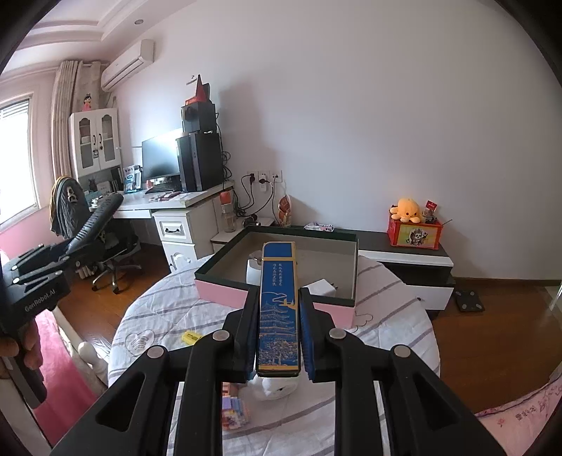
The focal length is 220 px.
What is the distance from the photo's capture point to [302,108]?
1.175 meters

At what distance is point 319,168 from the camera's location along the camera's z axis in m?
1.309

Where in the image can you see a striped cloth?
(169, 309)

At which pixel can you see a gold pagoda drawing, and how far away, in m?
(277, 325), 0.089 m

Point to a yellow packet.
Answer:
[191,337]

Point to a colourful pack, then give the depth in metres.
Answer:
[234,414], 0.158 metres

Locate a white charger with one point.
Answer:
(321, 288)

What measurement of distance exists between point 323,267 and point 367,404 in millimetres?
428

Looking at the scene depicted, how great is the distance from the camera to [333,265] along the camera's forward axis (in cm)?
46.5

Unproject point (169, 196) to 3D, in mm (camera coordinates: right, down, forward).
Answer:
(-670, -273, 1226)

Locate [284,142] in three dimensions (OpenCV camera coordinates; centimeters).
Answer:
(4.9, -63.8, 130.6)

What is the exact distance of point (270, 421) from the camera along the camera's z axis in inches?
7.01

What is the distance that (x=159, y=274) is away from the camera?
1730 millimetres

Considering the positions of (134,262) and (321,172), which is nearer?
(321,172)

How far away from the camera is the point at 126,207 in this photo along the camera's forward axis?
1.254m

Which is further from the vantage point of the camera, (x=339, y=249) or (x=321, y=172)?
(x=321, y=172)

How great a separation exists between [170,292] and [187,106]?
1226 mm

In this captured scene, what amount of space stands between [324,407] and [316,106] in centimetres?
141.3

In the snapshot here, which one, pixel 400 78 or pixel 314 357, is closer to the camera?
pixel 314 357

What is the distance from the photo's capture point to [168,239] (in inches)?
48.32

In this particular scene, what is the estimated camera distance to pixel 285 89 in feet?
3.761

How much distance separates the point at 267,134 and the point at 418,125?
3.247 feet

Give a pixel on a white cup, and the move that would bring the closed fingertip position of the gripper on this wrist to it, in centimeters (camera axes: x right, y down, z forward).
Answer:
(253,270), offset (-4.2, 1.7, 24.9)
